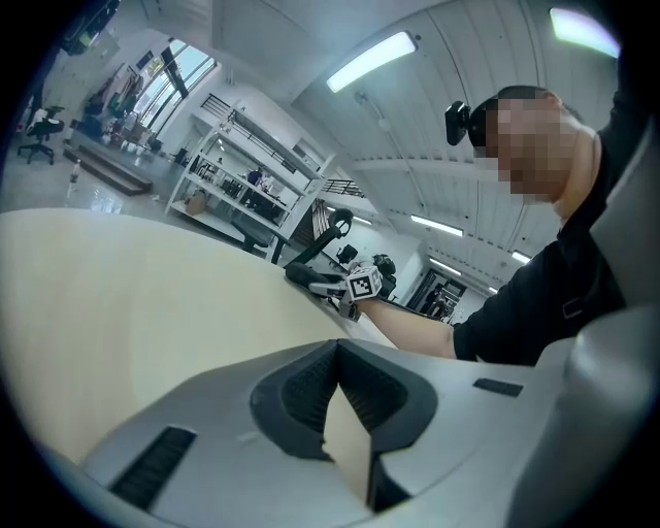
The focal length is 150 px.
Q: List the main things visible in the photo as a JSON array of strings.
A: ["table", "person", "head-mounted device", "white shelving unit", "office chair", "ceiling lights", "window", "bottle", "gripper"]
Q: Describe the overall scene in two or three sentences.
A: A person in a dark short-sleeved top, with a device strapped to the head, reaches over a pale, smooth table in a large indoor workspace. A grey gripper with black textured fingers fills the bottom of the view. Behind them are white shelves, an office chair, a window and bright ceiling lights.
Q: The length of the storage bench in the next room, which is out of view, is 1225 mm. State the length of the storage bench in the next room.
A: The storage bench in the next room is 1225 mm long.
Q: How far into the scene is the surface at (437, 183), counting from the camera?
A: 7.5 ft
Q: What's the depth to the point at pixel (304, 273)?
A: 1.5 ft
